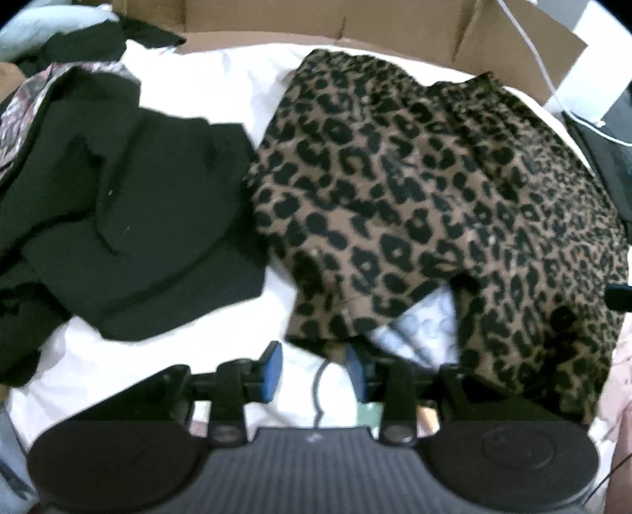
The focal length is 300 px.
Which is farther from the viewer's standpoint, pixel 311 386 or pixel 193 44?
pixel 193 44

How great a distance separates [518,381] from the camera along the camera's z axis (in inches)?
6.87

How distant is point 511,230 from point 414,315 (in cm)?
12.7

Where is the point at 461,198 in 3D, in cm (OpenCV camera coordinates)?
(12.8, -7.0, 22.3)

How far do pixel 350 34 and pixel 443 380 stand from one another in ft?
1.744

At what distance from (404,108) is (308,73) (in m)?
0.100

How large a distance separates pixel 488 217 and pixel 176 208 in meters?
0.248

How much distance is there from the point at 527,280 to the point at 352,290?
0.157 m

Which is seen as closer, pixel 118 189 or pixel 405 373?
pixel 405 373

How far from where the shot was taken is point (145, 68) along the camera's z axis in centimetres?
24.2

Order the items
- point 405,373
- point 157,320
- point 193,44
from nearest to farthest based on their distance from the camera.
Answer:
point 405,373 → point 157,320 → point 193,44

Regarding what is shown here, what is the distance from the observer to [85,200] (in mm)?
154

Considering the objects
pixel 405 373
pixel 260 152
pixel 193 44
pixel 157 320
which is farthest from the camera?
pixel 193 44

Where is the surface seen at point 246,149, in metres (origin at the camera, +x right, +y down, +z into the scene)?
(-0.054, -0.105, 0.216)

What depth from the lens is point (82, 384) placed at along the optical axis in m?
0.150

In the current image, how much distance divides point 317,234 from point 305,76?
16.5cm

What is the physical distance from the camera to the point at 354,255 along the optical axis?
0.178m

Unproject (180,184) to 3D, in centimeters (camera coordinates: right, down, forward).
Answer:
(-9.5, -6.8, 18.8)

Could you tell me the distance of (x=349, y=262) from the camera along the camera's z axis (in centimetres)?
17.6

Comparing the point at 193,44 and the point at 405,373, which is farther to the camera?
the point at 193,44

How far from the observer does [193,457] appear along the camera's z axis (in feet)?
0.161

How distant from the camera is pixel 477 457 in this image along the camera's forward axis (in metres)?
0.046

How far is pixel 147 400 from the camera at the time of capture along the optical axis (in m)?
0.072
